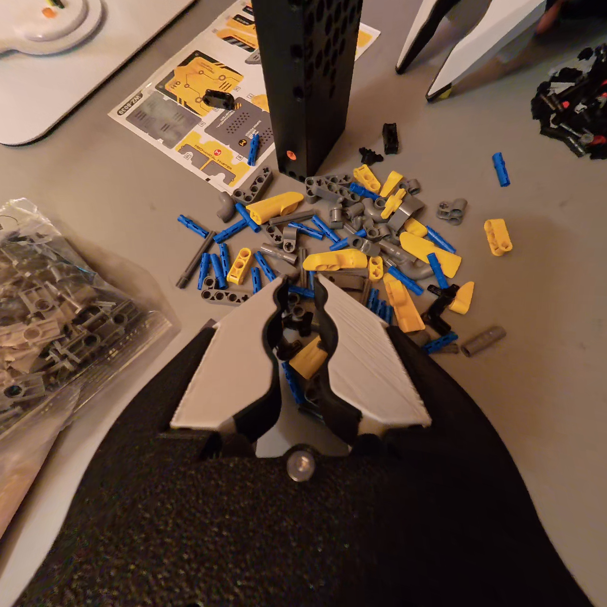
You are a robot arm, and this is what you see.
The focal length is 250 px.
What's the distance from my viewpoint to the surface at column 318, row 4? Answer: 3.8 inches
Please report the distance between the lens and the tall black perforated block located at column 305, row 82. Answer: 4.5 inches
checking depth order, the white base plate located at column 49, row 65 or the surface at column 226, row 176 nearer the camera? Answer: the surface at column 226, row 176
